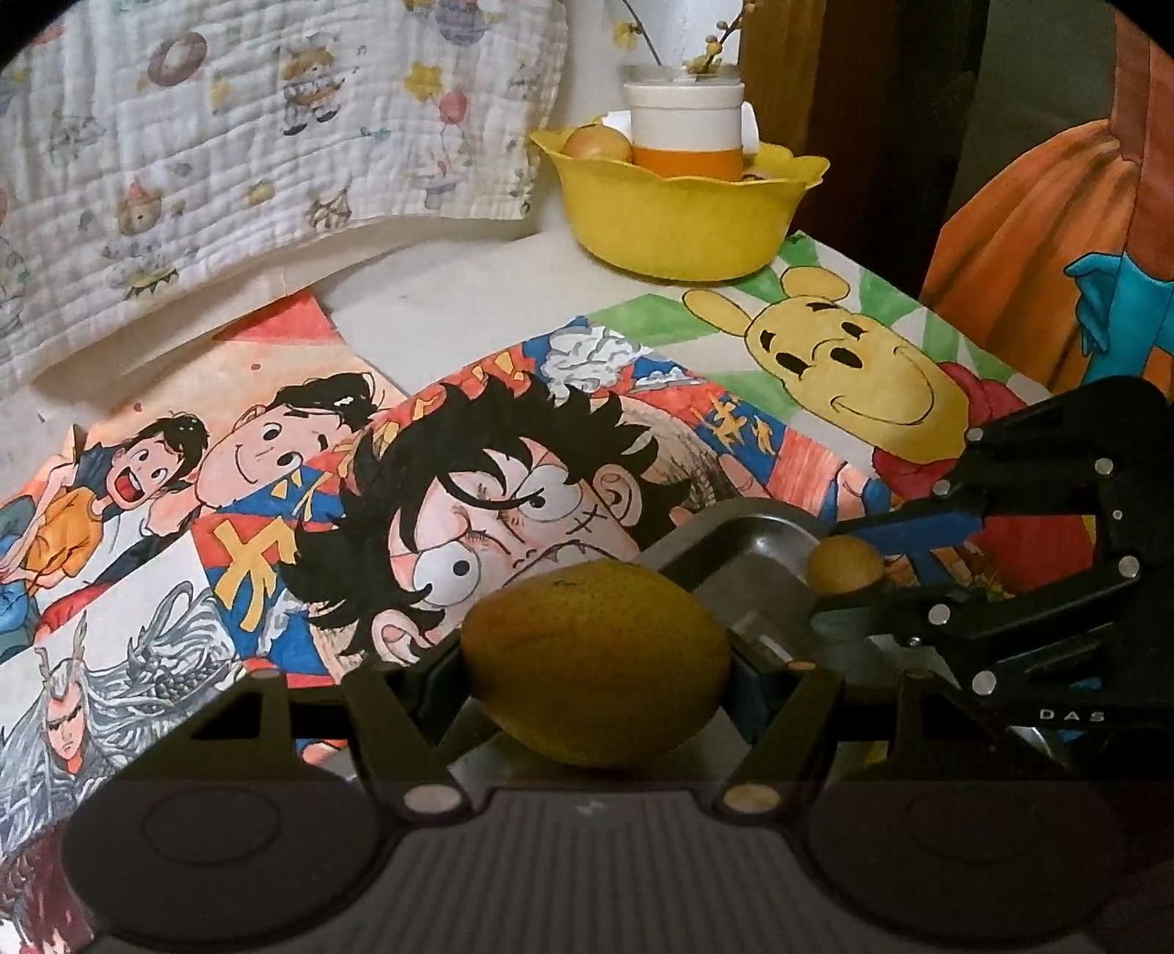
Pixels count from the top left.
In distance from the camera, the large round yellow-brown fruit at x=596, y=664 compared with the yellow bowl at x=698, y=230 is closer.
Seen from the camera, the offset of the orange-and-white cup at x=687, y=120 from the large round yellow-brown fruit at x=596, y=664 is 6 centimeters to the right, 29 centimeters up and 17 centimeters forward.
Vertical direction of the large round yellow-brown fruit at x=596, y=664 from the yellow bowl at x=698, y=230 in the frame: down
